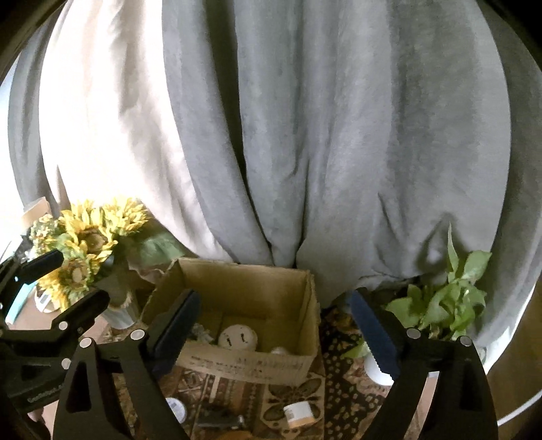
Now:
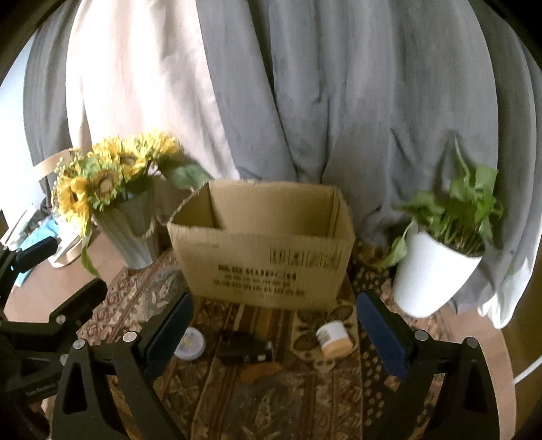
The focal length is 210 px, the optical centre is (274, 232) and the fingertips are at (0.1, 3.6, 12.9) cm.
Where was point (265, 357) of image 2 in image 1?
[238, 427]
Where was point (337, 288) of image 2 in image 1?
[303, 375]
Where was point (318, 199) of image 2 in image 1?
[289, 285]
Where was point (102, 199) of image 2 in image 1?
[77, 290]
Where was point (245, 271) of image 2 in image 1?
[215, 363]
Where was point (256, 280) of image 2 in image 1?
[227, 368]
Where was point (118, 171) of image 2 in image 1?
[86, 261]
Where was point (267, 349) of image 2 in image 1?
[239, 422]
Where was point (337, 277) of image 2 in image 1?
[301, 372]
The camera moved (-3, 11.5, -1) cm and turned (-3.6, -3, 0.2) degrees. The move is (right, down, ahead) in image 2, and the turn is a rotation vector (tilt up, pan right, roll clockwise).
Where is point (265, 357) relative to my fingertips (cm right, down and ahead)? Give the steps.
Match in image 1: (238, 427)
Lens distortion: too large to triangulate
Depth ≈ 23.1 cm
Right of the camera ≈ -1.1 cm
Down from the camera ≈ 15.8 cm
From the fingertips = (right, down, depth) - fingertips = (-1.1, 15.8, 23.1) - (0.1, 3.6, 12.9) = (-1.2, 12.2, 10.2) cm
Would closing now pinch that exact spot? no
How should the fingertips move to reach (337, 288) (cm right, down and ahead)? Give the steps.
Match in image 1: (303, 375)
Lens distortion: too large to triangulate
Depth ≈ 26.4 cm
Right of the camera ≈ 8.4 cm
Down from the camera ≈ 7.6 cm
From the fingertips = (right, down, depth) - fingertips = (8.4, 7.6, 26.4) - (0.1, 3.6, 12.9) = (8.3, 4.0, 13.5) cm
Would closing now pinch that exact spot? no
